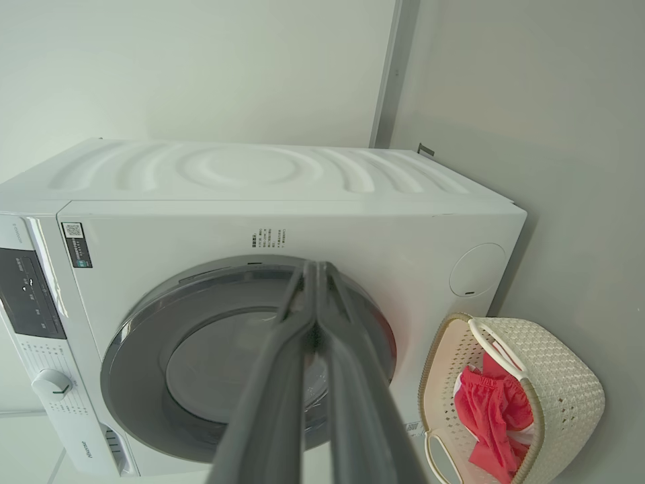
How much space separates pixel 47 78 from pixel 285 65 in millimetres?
592

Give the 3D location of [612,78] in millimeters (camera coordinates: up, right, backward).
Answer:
(211, 374, -444)

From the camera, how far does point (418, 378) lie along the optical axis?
23.99 inches

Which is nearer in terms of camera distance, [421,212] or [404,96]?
[421,212]

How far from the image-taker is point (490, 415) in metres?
0.474

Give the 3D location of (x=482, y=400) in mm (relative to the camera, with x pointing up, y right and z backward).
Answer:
(-252, 254, -515)

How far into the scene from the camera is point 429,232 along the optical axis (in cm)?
47.3

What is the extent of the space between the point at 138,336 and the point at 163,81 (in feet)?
2.295

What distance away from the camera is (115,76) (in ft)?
2.654

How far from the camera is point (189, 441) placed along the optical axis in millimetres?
530

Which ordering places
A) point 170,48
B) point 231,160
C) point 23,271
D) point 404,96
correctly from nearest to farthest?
point 23,271 < point 231,160 < point 170,48 < point 404,96

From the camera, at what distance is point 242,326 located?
48.1 cm

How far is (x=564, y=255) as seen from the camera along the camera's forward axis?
0.524m

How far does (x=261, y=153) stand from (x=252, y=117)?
0.270 meters

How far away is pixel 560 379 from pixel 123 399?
0.596 metres

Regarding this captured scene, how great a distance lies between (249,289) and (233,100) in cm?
64.9

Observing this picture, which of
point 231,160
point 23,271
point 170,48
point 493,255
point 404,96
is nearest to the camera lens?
point 23,271

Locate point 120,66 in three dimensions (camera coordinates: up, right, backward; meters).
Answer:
(0.434, -0.498, -0.801)

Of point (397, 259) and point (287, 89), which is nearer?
point (397, 259)

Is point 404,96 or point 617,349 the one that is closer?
point 617,349

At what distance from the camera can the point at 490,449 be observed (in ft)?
1.451

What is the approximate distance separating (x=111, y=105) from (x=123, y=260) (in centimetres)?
64.2

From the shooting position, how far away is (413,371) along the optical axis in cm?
59.5
